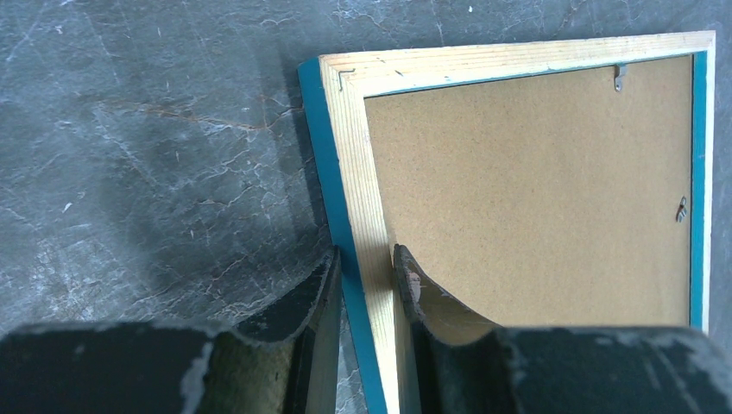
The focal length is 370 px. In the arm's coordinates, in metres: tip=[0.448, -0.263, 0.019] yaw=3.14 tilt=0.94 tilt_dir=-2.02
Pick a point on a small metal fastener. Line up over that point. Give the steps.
Small metal fastener: pixel (621, 69)
Where the gripper would land: (367, 254)
Error right in the image ≈ 0.185 m
Error up in the image ≈ 0.098 m
Image right, in the arm's axes = (cos(yaw), sin(yaw)) = (cos(3.14), sin(3.14)) = (-1.000, 0.002)
Image up, in the arm's axes = (-sin(yaw), cos(yaw)) = (-0.002, -1.000)
Move = error right × image right + error up × image up = 0.185 × (-1.000, 0.002) + 0.098 × (-0.002, -1.000) = (-0.185, -0.098) m
Goal = tip + move = (0.448, -0.263) + (-0.185, -0.098) = (0.263, -0.361) m
Length of the move = √((-0.185)² + (-0.098)²) = 0.209 m
Lined up to begin with (within 0.02 m)? 0.209 ≥ 0.02, so no
